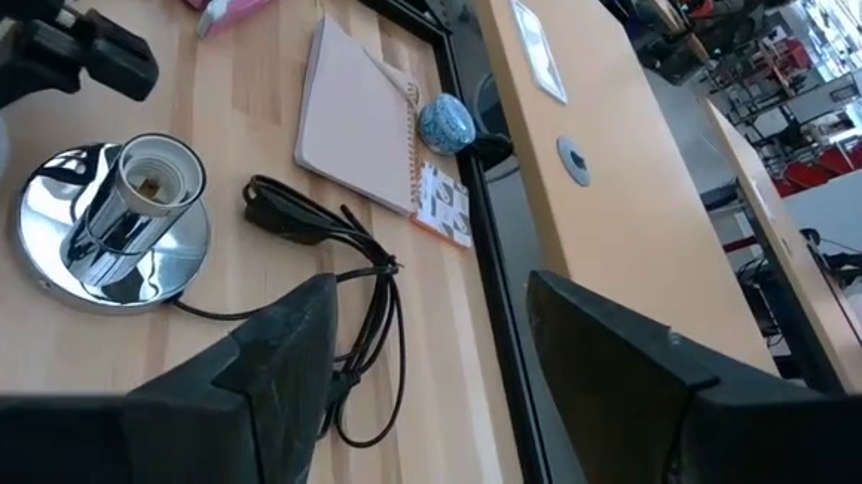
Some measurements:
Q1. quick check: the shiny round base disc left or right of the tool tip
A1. left

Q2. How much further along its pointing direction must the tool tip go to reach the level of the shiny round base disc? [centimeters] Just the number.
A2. 14.1

